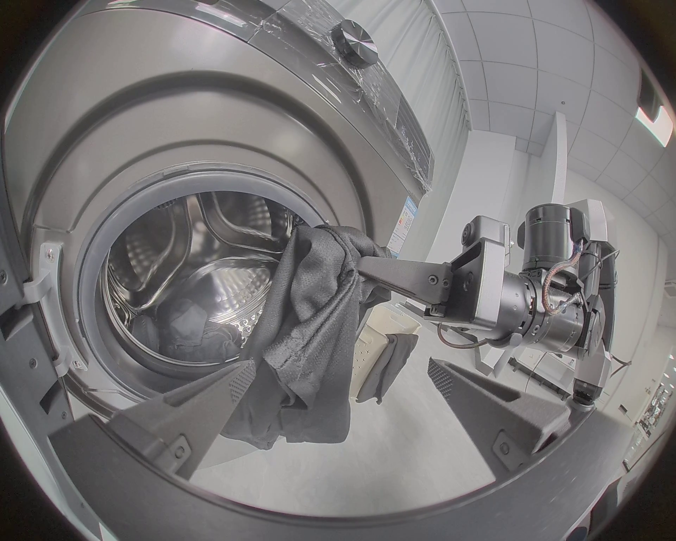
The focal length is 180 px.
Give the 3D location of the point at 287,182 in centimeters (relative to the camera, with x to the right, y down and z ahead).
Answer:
(-4.8, -8.3, 16.0)

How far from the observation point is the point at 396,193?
0.272 meters

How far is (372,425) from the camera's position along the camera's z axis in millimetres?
562

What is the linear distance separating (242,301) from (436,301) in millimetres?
528

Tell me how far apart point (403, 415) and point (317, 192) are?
0.914 meters

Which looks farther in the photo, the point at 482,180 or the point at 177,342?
the point at 482,180

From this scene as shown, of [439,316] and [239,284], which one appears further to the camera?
[239,284]

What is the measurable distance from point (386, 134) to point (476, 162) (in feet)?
9.407

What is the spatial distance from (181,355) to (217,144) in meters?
0.348

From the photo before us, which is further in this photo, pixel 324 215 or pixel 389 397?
pixel 389 397

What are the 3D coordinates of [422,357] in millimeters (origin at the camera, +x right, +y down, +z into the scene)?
(652, 676, 1256)

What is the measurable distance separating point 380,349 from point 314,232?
558mm

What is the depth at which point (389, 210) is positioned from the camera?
280mm

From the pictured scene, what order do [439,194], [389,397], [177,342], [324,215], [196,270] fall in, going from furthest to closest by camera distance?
1. [439,194]
2. [389,397]
3. [196,270]
4. [177,342]
5. [324,215]

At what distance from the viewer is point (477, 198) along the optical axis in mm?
1938

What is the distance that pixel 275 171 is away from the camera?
0.498 ft

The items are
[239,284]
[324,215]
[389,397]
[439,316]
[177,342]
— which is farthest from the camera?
[389,397]

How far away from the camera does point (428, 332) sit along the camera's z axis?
190.9cm

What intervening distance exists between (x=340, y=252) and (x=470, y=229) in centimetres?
11.2

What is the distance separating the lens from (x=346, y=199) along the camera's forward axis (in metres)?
0.220

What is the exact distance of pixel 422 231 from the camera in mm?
1894

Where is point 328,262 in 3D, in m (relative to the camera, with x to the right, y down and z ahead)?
(-0.006, -0.004, 0.111)

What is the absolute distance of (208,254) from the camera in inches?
14.43
